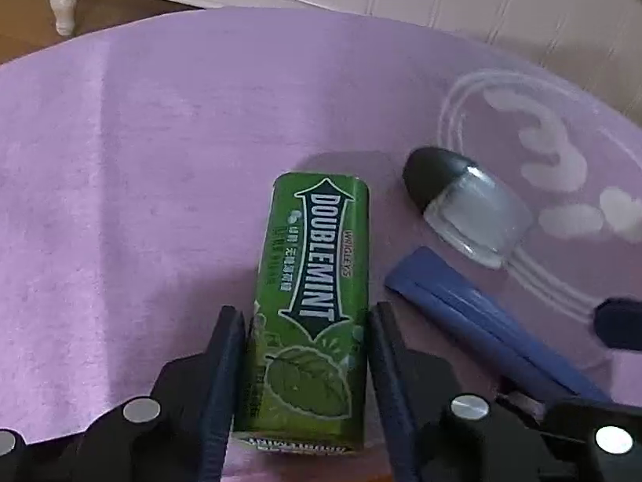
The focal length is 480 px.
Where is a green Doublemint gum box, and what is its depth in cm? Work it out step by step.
Location: (315, 301)
Edge pixels: (252, 309), (366, 317)
Apparent span = √((366 - 252)² + (317 - 309)²) = 114 px
Physical span ≈ 2.7 cm
Distance from the camera = focal length · physical span / apparent span = 480 · 2.7 / 114 = 11.4 cm
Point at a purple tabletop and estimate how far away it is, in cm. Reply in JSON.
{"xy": [4, 227], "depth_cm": 12.6}
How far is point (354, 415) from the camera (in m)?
0.099
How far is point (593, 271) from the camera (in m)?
0.177
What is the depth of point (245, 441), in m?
0.103
